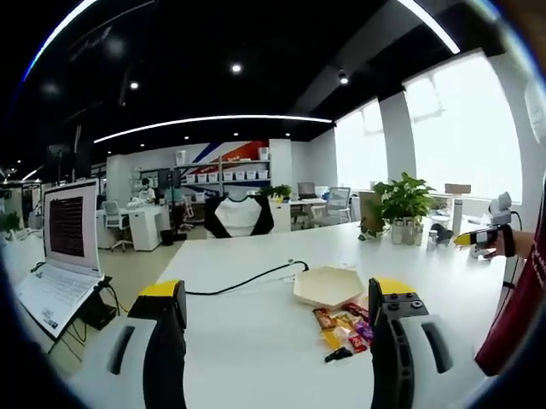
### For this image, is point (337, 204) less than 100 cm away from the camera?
no

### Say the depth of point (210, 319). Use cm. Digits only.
34.9

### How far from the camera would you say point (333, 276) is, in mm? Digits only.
523

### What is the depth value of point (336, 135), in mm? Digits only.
4085

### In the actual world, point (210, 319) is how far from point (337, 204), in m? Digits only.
2.801

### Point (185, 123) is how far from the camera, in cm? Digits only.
379.0

